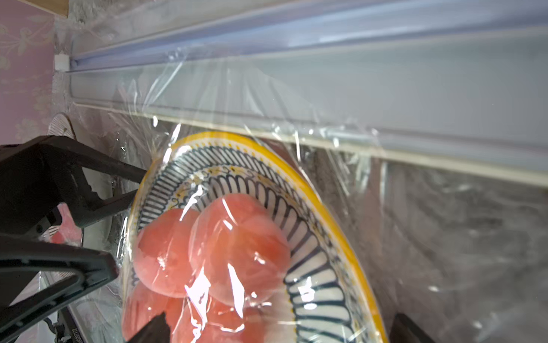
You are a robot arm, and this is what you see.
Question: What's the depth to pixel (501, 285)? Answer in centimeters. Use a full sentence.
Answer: The distance between the lens and pixel (501, 285) is 8.6 cm.

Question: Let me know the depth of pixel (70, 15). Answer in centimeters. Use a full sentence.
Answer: From the viewpoint of this photo, pixel (70, 15) is 42.6 cm away.

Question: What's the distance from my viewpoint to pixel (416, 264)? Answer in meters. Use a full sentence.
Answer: The distance between the lens and pixel (416, 264) is 0.103 m.

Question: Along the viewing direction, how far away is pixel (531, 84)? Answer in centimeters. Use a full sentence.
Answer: The depth of pixel (531, 84) is 4.1 cm.

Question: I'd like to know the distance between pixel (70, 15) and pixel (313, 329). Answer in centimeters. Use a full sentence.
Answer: The distance from pixel (70, 15) to pixel (313, 329) is 56.0 cm.

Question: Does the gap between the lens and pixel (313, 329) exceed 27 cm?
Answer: No.

